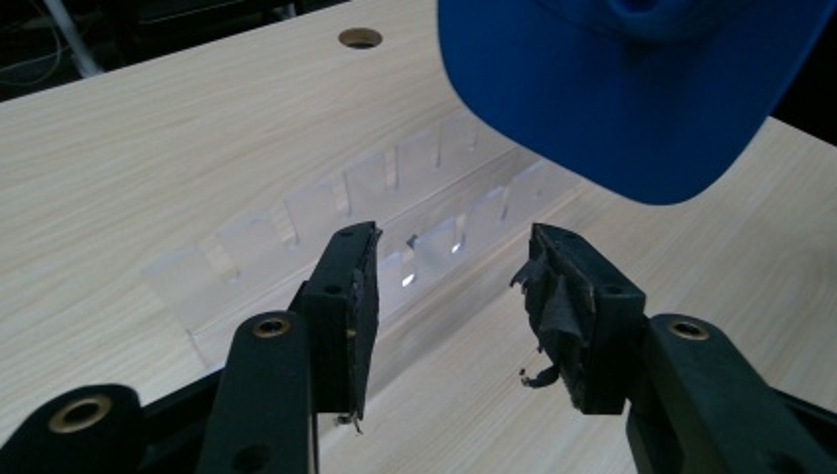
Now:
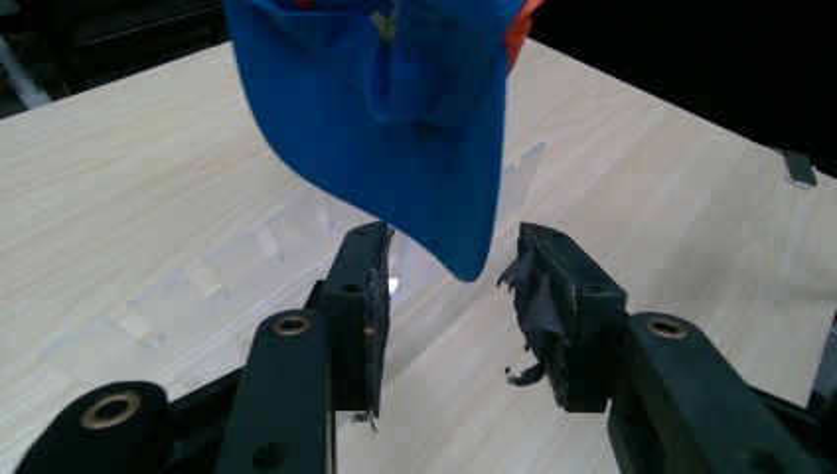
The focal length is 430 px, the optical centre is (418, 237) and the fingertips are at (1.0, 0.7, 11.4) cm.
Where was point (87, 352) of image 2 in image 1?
[177, 279]
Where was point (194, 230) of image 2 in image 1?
[261, 186]
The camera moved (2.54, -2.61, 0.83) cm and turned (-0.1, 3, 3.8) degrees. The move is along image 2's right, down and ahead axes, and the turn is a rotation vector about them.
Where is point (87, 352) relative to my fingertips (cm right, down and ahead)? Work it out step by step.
Match in image 1: (177, 279)
Lens distortion: small
Corrected for the turn = (177, 279) rotated by (0.1, -3, -3.8) degrees = (150, 297)
Parallax in x = 150 - 87 = 63 px
Pixels from centre = 150 - 418 = -268 px
Depth = (focal length · move right - pixels from centre · move ahead) / parallax = (430 · 2.54 - (-268) · 0.83) / 63 = (1092.2 - (-222.44)) / 63 = 1314.64 / 63 = 20.9 cm
Right of the camera ≈ -16.3 cm
Down from the camera ≈ 5.6 cm
Offset = (right, down, depth) - fingertips = (-16.3, 5.6, 20.9) - (1.0, 0.7, 11.4) = (-17.3, 4.9, 9.5) cm
Would closing now pinch that exact spot? no
